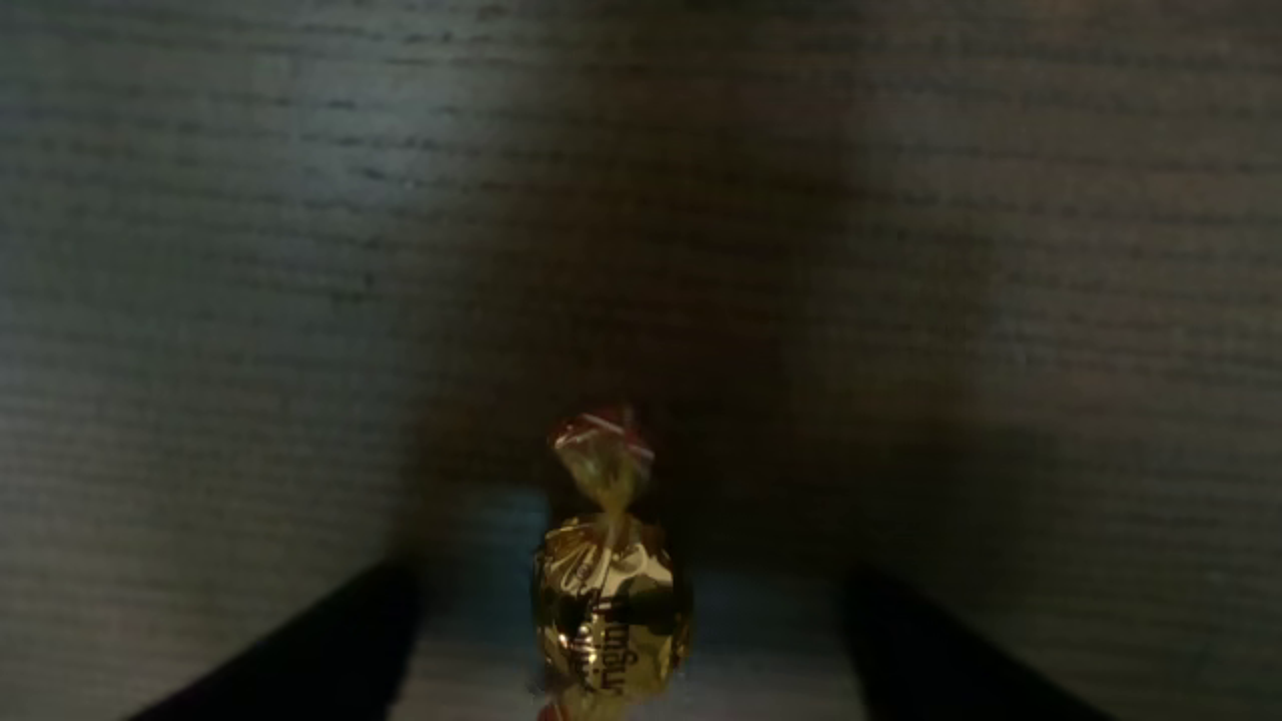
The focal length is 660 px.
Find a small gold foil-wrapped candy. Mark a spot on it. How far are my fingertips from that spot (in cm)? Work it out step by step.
Where the fingertips would meet: at (639, 568), depth ≈ 9.9 cm
Small gold foil-wrapped candy: at (611, 593), depth ≈ 7.9 cm
Ahead = object depth − fingertip depth = 7.9 − 9.9 = -2.0 cm
Right of the fingertips ≈ -0.3 cm
Down from the fingertips ≈ -0.3 cm
Distance = √(ahead² + right² + down²) = √((-2.0)² + (-0.3)² + (-0.3)²) = 2.0 cm
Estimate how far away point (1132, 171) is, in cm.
7.2
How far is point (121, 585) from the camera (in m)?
0.095
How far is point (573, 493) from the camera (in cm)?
8.7
